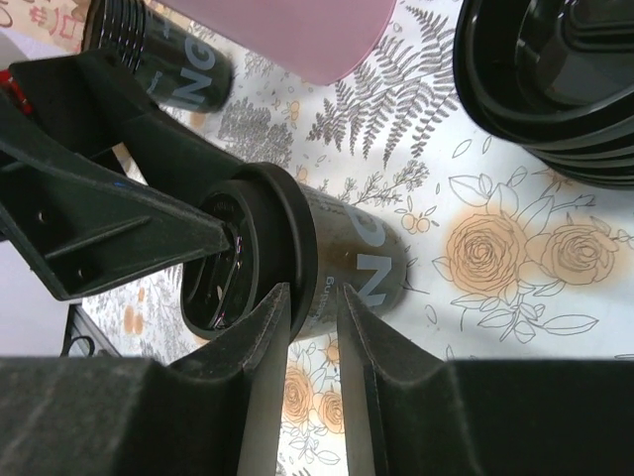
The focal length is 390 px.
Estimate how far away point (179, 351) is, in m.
0.423
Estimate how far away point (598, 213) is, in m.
0.161
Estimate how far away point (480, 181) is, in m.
0.199
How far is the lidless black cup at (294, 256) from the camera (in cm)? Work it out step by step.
True size ≈ 6.5 cm
Endpoints: (294, 179), (294, 338)
Apparent size = 338 - 179 = 159 px
Depth = focal length × true size / apparent size = 390 × 6.5 / 159 = 15.9 cm
